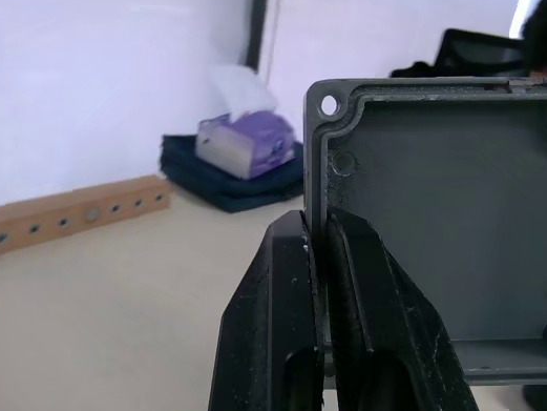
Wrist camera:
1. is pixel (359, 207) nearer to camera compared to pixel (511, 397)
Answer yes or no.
Yes
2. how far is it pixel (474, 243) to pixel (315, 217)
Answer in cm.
4.8
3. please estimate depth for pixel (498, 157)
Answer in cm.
10.5
